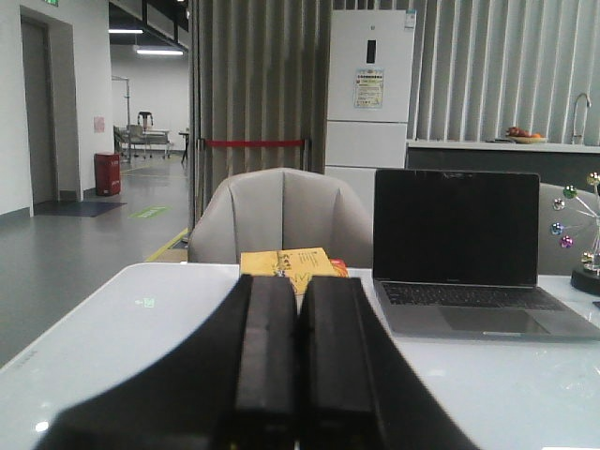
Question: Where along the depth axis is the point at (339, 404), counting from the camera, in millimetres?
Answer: 71

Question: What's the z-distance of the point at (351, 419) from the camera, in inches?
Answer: 2.7

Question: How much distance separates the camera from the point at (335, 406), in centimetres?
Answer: 7.1

